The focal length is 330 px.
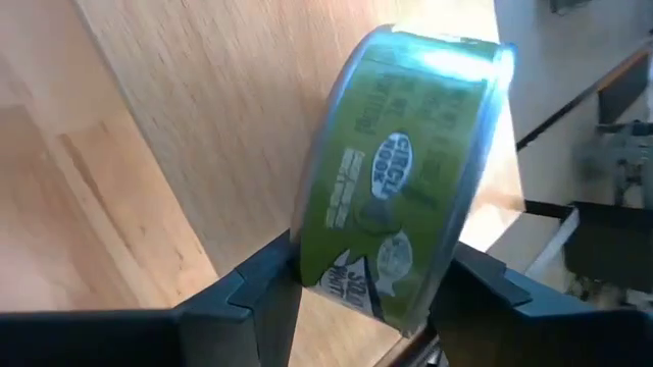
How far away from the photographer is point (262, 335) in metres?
0.063

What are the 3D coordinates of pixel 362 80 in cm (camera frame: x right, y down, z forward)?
(0.6, -2.2, 7.1)

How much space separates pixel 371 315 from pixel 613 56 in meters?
4.176

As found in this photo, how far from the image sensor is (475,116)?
62mm

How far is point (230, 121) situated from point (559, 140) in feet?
10.301

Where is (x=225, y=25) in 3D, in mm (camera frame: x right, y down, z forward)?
(-33, -49, 102)

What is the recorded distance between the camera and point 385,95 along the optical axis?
0.068 meters

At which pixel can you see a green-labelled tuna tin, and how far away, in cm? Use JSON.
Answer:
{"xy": [408, 173], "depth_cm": 6.5}

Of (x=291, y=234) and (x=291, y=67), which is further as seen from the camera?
(x=291, y=67)

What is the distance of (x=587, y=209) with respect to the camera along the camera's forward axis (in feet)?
8.809

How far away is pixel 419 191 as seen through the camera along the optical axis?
64 mm

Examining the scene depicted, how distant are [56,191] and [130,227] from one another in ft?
0.148

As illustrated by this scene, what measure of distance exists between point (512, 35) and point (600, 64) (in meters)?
1.529

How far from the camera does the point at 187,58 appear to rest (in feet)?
0.318

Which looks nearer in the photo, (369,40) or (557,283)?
(369,40)

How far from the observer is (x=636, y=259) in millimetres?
2419

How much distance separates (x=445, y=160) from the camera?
63mm
